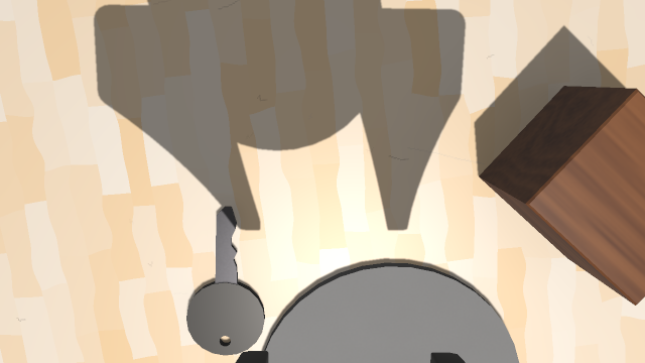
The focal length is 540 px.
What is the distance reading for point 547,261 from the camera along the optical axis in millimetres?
193

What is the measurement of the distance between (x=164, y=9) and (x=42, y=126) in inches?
2.20

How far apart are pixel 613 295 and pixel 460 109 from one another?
0.089 m

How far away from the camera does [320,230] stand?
0.188 meters

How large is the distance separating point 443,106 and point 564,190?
0.052 metres

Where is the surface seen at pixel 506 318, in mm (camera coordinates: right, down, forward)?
(66, 49, 196)

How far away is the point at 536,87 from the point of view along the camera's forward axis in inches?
7.13

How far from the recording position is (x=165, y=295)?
19.1cm

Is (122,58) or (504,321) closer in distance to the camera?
(122,58)

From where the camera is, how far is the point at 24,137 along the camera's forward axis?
17.9 cm

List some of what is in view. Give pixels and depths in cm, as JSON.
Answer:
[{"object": "block", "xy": [584, 182], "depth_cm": 14.4}, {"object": "key", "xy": [226, 300], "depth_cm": 18.9}]

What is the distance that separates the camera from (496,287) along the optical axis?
19.4 centimetres

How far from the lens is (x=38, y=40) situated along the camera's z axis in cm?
17.4

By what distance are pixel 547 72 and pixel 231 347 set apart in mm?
144

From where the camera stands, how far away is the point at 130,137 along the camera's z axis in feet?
0.592

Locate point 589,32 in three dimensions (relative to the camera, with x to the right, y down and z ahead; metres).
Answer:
(0.087, -0.049, 0.178)
